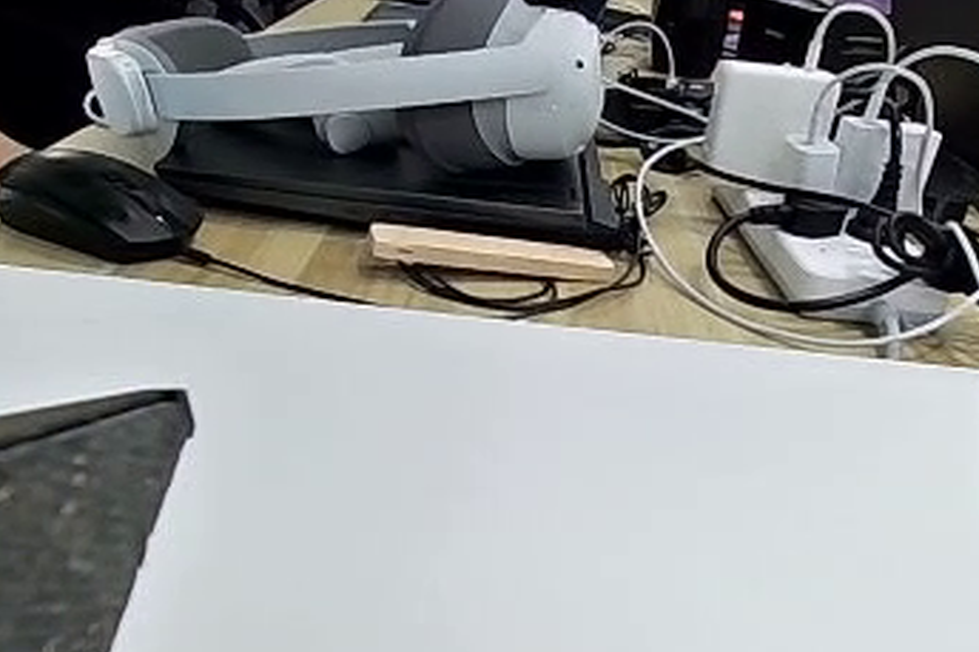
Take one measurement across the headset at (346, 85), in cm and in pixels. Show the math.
True size ~ 28.9 cm
Opposite edges: (94, 119), (599, 52)
Size in pixels = sqrt((599 - 94)**2 + (119 - 52)**2) = 509 px
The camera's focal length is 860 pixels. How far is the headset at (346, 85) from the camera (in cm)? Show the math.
Distance from the camera = focal length * true size / size in pixels = 860 * 28.9 / 509 = 48.8 cm
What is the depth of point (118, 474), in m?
0.083
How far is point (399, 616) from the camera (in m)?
0.249
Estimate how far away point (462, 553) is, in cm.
27.5
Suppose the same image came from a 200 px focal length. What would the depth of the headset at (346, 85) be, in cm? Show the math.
Distance from the camera = focal length * true size / size in pixels = 200 * 28.9 / 509 = 11.4 cm
